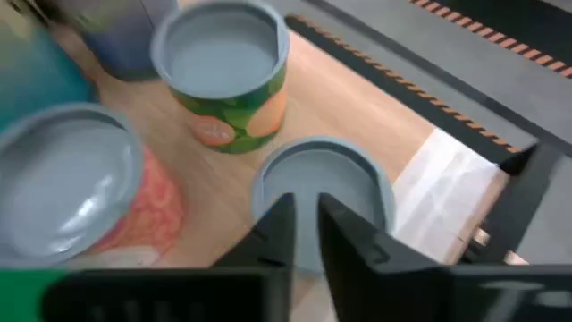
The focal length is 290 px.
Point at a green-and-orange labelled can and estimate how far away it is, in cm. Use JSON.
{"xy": [221, 41], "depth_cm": 15.3}
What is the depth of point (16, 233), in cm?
11.1
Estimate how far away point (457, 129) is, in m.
1.280
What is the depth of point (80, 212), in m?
0.115
